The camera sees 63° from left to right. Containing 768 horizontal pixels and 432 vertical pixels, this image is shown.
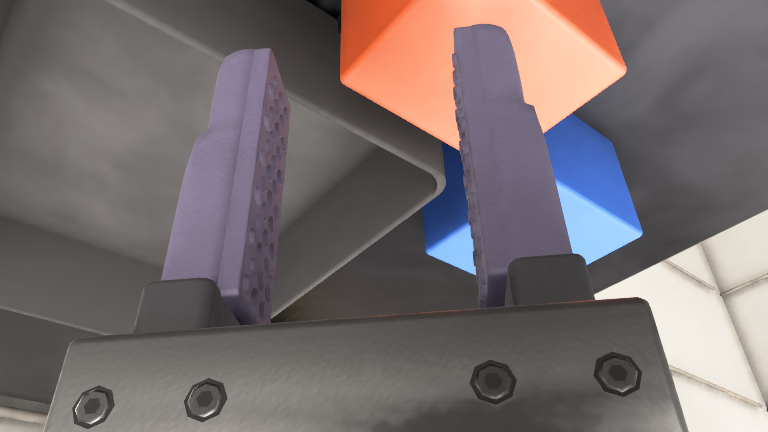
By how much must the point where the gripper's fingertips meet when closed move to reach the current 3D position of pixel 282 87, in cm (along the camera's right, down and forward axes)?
(-1.7, 0.3, 0.1)

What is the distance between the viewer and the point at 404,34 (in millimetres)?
153

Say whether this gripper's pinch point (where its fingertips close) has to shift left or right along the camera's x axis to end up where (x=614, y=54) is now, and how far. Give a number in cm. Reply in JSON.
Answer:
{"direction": "right", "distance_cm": 6.4}

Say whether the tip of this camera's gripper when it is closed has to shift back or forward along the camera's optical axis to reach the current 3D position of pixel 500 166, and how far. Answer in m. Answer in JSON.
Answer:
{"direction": "back", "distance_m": 0.031}

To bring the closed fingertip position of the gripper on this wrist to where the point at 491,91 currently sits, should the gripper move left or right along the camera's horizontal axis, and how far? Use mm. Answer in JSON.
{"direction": "right", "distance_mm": 22}

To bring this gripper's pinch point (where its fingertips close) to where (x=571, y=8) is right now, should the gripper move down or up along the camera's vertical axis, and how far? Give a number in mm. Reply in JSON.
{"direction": "up", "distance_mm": 23}

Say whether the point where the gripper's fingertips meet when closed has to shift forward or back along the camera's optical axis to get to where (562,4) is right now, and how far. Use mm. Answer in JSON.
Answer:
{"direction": "forward", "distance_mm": 29}

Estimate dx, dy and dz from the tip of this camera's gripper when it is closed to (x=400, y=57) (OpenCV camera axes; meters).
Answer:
(0.008, -0.010, 0.031)

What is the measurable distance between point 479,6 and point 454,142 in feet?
0.152

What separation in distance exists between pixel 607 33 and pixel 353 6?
70 mm

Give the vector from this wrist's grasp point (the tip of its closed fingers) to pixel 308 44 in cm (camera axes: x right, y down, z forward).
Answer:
(-2.0, -2.3, 6.5)

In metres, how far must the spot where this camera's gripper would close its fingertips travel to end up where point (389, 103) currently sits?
0.044

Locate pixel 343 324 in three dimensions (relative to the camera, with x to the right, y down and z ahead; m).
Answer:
(-0.005, 0.013, 0.072)

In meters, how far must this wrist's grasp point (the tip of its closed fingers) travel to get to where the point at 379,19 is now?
0.037

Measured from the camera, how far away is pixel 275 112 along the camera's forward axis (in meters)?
0.117

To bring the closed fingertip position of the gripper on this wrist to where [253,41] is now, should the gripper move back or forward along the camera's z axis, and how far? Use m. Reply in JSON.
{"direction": "forward", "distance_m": 0.048}

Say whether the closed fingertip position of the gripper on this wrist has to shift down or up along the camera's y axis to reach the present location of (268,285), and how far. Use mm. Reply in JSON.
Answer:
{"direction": "down", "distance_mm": 41}

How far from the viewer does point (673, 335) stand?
1295mm

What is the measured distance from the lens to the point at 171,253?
0.308 feet

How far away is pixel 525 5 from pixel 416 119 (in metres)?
0.044
